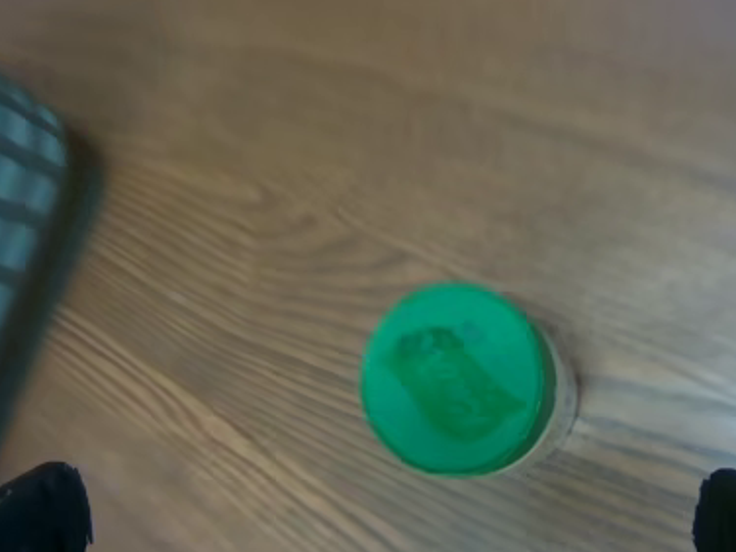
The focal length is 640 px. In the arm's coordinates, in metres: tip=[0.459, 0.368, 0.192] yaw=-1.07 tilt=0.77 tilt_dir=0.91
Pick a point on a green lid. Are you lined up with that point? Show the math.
Green lid: pixel (455, 365)
Going straight down, the gripper lands at: (563, 459)
Gap right in the picture: about -0.023 m
Gap up in the picture: about 0.033 m
Picture right, in the arm's axes = (cos(yaw), sin(yaw)) = (cos(-1.07), sin(-1.07)) = (0.480, -0.877)
Picture up, in the arm's axes = (-sin(yaw), cos(yaw)) = (0.877, 0.480)
Move = gap right * picture right + gap up * picture up = -0.023 * (0.480, -0.877) + 0.033 * (0.877, 0.480) = (0.018, 0.036) m
Goal = tip + move = (0.459, 0.368) + (0.018, 0.036) = (0.477, 0.404) m
Distance to move = sqrt(0.018^2 + 0.036^2) = 0.040 m
Lined up (within 0.02 m)? 0.040 >= 0.02, so no
